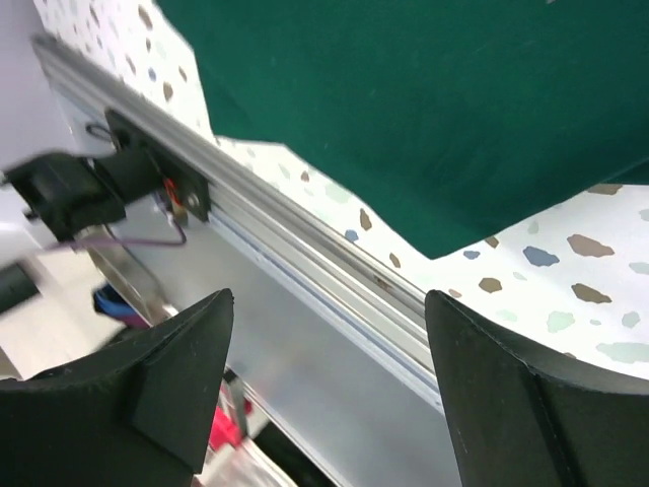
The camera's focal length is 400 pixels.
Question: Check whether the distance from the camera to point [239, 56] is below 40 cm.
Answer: yes

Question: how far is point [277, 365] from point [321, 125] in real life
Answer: around 52.0 cm

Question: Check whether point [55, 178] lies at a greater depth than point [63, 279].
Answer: no

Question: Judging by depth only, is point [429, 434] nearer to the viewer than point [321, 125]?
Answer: no

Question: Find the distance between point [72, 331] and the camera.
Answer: around 243.7 cm

